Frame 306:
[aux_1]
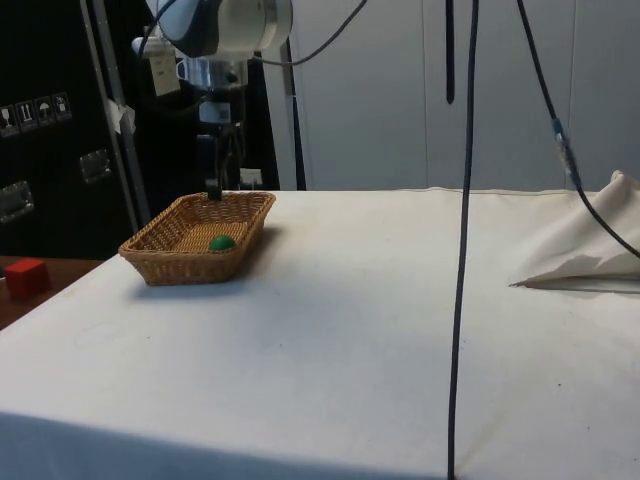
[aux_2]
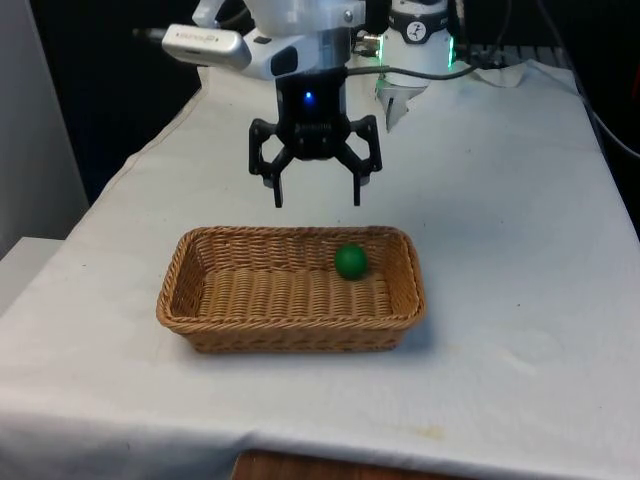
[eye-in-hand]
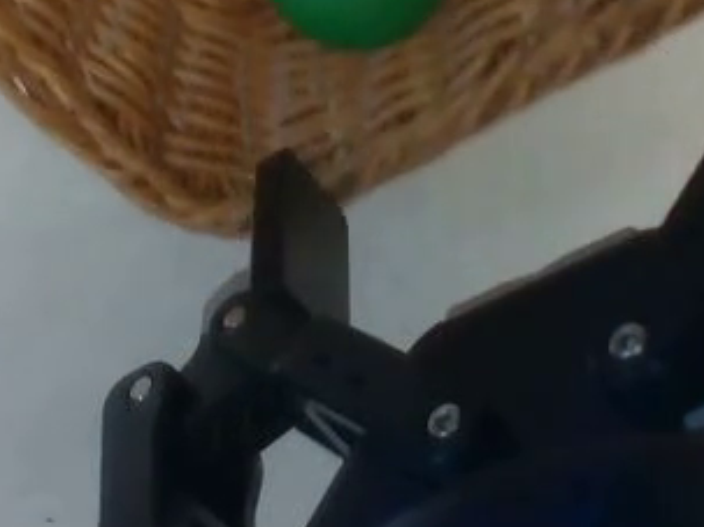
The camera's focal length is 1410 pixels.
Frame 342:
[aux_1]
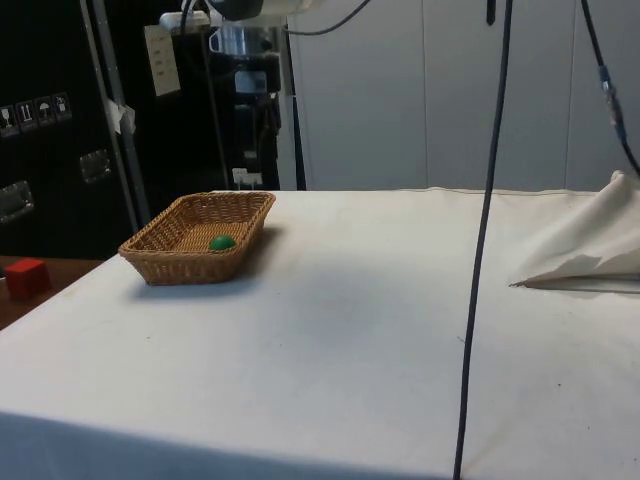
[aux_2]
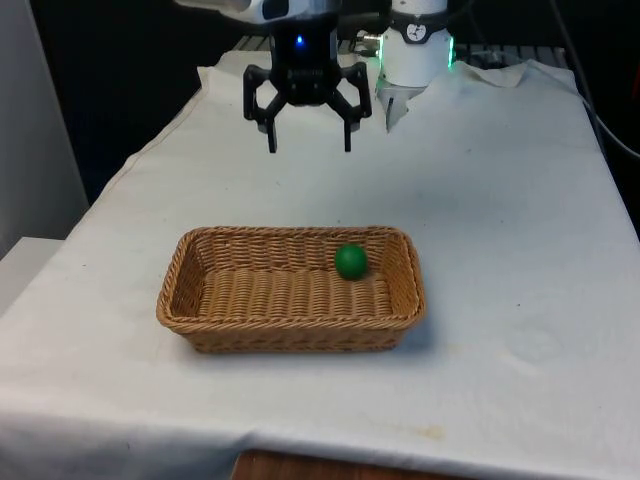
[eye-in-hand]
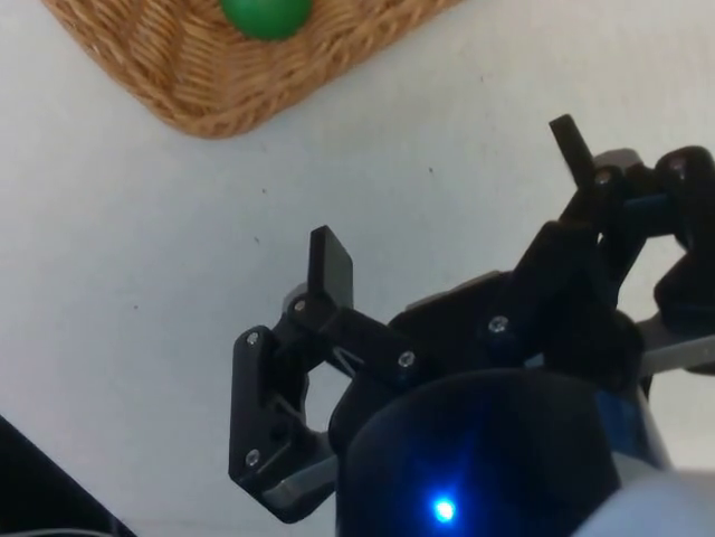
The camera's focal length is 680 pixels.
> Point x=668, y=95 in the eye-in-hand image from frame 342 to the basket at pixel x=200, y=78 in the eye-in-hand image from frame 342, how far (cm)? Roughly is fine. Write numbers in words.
Twenty-six centimetres
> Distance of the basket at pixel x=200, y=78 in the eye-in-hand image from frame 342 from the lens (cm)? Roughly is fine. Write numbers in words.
Thirty-four centimetres
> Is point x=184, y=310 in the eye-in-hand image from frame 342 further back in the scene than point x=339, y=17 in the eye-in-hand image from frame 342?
Yes
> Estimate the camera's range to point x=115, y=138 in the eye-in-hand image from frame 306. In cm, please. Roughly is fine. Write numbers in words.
Thirty-three centimetres
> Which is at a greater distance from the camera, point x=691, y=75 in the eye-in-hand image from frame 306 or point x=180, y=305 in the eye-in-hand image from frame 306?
Point x=180, y=305 in the eye-in-hand image from frame 306
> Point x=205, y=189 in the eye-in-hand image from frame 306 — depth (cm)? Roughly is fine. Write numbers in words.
Thirty-five centimetres
